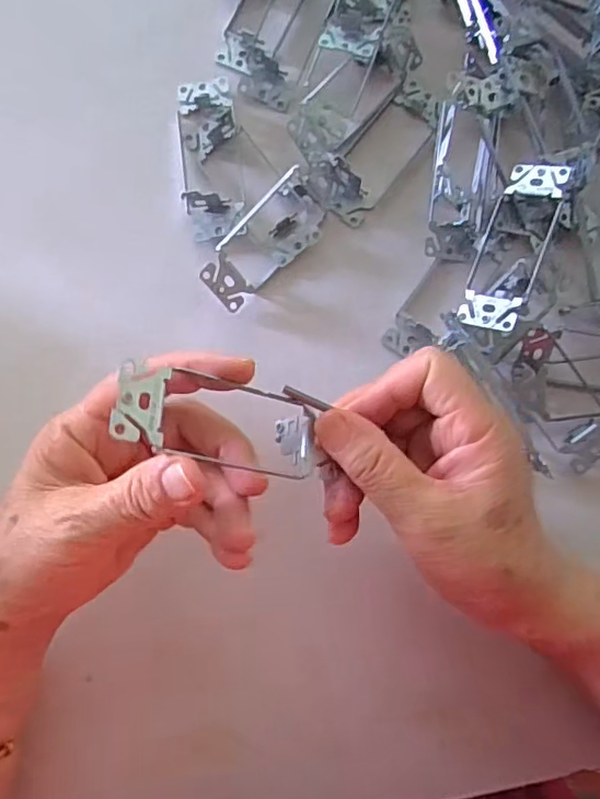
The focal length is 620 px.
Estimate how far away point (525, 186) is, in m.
0.35
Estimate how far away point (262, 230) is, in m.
0.35
